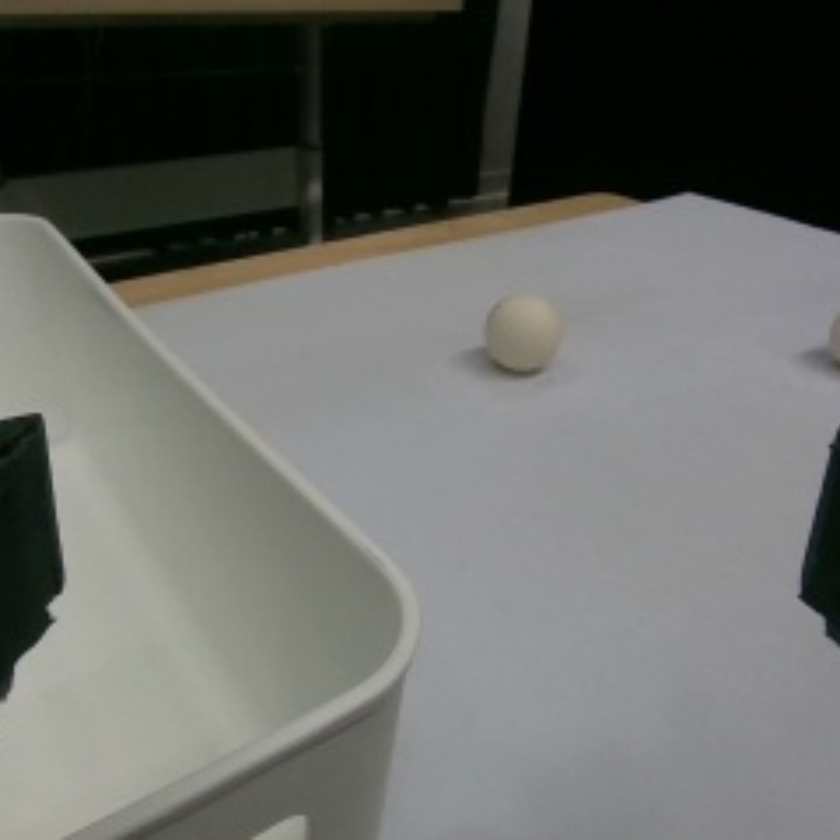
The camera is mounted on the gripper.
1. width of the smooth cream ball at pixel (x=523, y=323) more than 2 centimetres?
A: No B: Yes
B
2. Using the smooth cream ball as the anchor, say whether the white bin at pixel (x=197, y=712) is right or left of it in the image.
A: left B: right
A
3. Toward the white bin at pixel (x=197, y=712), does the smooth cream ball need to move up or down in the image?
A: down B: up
A
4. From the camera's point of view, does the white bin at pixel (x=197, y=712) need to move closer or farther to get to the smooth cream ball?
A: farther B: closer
A
